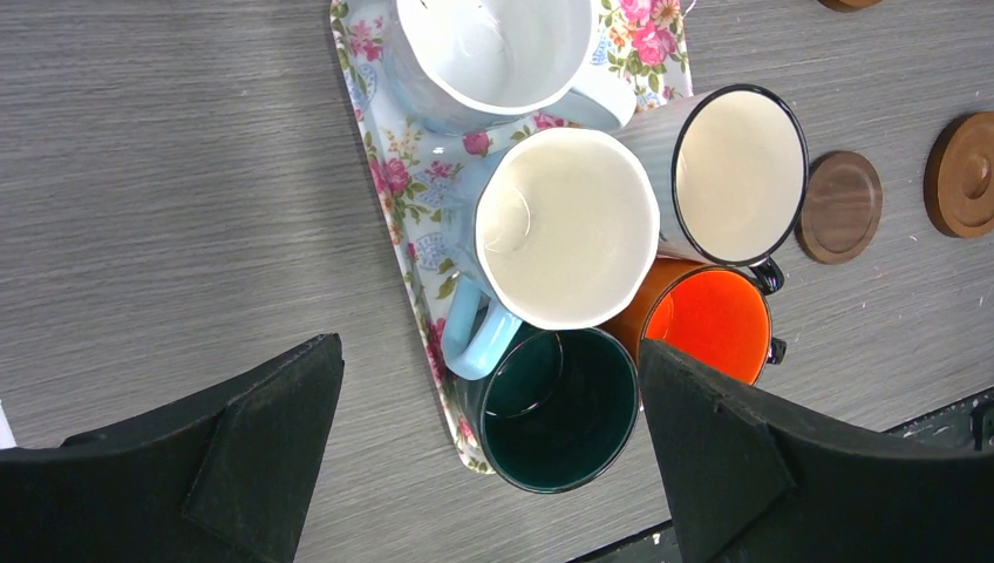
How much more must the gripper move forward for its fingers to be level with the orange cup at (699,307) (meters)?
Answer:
0.105 m
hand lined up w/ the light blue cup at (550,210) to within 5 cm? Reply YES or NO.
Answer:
NO
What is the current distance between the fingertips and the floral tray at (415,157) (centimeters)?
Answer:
17.6 cm
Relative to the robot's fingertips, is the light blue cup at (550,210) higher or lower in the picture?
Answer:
Higher
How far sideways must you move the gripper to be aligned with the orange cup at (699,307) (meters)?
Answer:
Right by 0.126 m
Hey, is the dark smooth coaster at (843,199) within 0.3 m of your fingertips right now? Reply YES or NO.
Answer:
NO
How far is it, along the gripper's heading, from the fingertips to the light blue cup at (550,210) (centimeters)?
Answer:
12.7 cm
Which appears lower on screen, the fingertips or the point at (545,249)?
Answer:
The fingertips
